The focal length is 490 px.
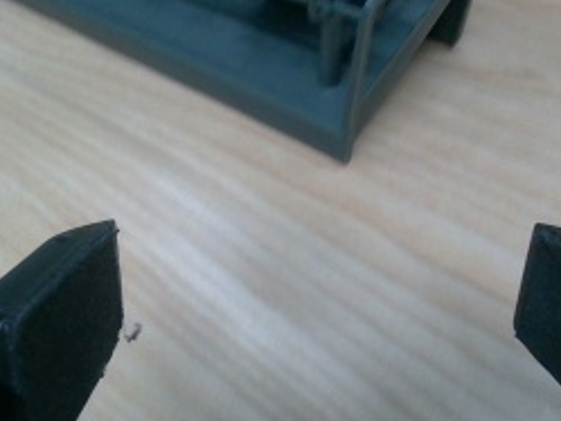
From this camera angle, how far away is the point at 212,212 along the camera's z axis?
0.546ft

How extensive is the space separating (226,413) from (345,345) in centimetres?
3.7

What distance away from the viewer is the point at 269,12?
20.1 centimetres

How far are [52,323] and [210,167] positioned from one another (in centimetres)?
11.7

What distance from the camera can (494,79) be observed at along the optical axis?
20.9cm

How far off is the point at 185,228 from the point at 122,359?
0.156ft

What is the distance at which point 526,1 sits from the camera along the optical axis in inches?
9.79

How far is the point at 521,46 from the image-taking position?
0.736 ft

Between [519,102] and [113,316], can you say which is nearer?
[113,316]

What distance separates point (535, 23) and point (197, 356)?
0.715ft

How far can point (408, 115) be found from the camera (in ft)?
0.641

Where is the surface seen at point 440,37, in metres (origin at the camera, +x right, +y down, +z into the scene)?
(0.072, -0.078, 0.225)

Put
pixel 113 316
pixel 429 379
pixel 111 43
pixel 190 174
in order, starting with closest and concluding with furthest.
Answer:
pixel 113 316 → pixel 429 379 → pixel 190 174 → pixel 111 43

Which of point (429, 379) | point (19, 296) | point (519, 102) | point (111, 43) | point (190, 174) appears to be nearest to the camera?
point (19, 296)

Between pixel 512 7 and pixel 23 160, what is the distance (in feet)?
0.769

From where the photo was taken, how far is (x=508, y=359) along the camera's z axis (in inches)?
5.15

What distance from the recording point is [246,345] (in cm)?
13.5

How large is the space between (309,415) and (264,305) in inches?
1.34

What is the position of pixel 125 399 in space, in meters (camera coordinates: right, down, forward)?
(-0.041, 0.050, 0.126)

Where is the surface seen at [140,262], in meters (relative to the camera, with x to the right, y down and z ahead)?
(-0.044, 0.017, 0.154)

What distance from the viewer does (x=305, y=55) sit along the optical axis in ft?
0.615

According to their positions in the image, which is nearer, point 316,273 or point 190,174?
point 316,273
